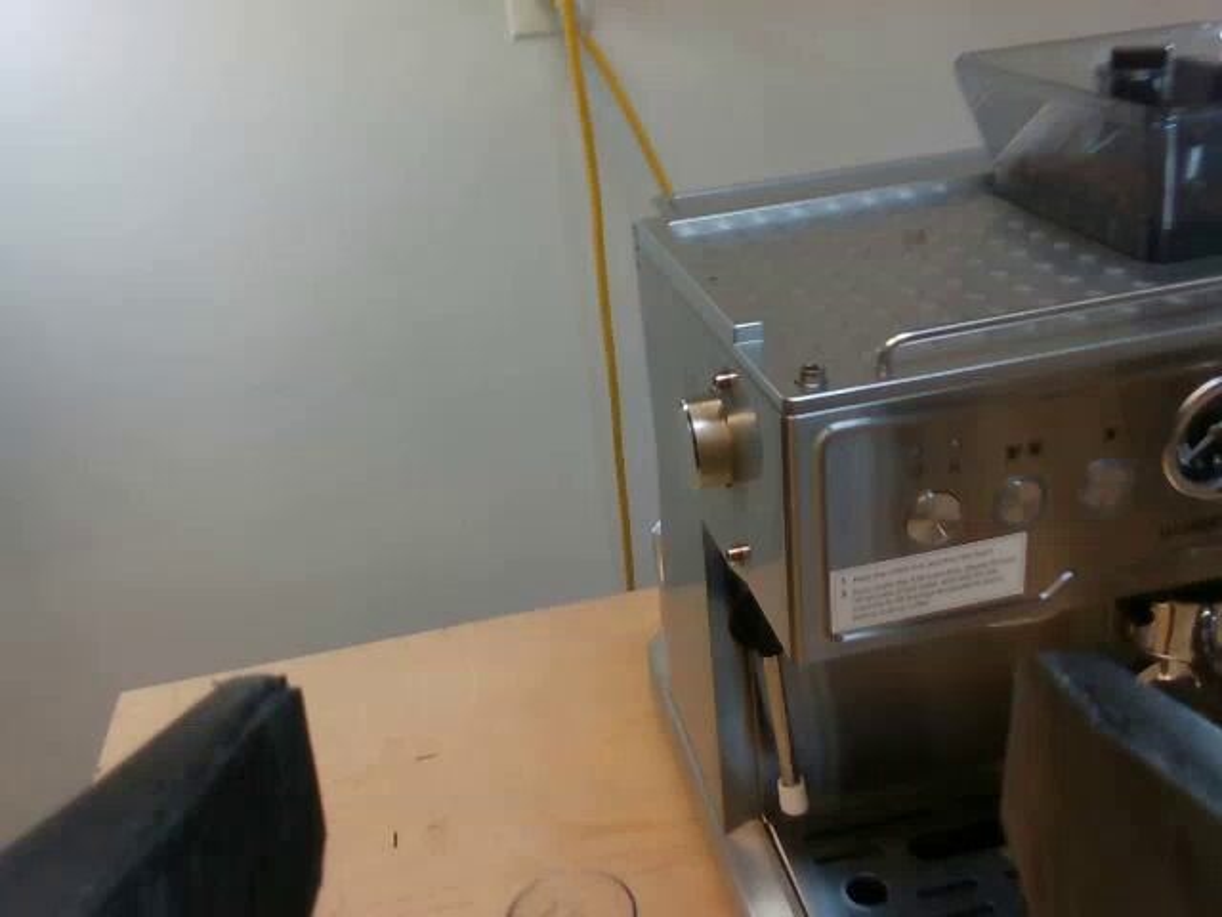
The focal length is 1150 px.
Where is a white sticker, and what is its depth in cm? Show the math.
Location: (930, 583)
Opposite edges: (830, 603), (1026, 564)
Apparent size = √((1026 − 830)² + (603 − 564)²) = 200 px
True size ≈ 6.9 cm
Distance from the camera = focal length × true size ÷ apparent size = 1150 × 6.9 ÷ 200 = 39.7 cm
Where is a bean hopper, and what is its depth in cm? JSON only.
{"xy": [1117, 134], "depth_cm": 41.8}
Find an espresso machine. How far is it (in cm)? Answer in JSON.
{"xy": [917, 384], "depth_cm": 35.0}
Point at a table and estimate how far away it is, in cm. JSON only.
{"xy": [440, 707], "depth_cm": 75.9}
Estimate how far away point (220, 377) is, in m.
1.214
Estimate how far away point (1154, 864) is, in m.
0.090
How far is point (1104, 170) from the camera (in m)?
0.433
